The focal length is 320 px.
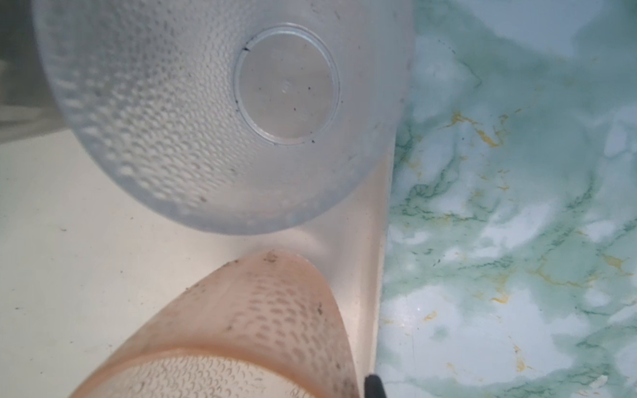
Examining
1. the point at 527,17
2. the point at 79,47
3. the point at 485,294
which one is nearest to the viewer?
the point at 79,47

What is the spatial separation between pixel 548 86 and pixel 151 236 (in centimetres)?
19.4

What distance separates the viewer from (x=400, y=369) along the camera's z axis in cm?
17.1

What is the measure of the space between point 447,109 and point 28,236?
0.653 ft

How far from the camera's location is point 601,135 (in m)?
0.143

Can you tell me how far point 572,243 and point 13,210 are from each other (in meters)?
0.267

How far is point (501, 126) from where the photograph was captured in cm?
14.4

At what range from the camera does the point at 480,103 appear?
0.469ft

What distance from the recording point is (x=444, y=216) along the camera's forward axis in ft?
0.504

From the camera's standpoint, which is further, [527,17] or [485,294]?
[485,294]

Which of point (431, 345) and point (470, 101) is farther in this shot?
point (431, 345)

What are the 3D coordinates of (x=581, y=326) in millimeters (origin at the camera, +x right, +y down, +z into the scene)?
(145, 66, 162)

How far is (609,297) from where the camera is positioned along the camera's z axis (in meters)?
0.158

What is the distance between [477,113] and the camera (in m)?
0.144

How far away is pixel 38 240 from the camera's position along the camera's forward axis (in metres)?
0.160

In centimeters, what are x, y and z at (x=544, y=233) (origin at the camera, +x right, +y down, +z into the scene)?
(11.5, 1.6, 15.3)

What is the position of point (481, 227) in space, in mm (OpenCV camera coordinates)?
(82, 13, 154)

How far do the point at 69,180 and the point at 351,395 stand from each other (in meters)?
0.149

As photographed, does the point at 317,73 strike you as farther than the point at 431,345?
No

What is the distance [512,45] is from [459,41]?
0.024 m

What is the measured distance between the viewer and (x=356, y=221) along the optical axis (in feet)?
0.501

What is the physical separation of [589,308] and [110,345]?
25.1 centimetres

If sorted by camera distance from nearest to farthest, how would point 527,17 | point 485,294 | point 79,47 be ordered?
1. point 79,47
2. point 527,17
3. point 485,294
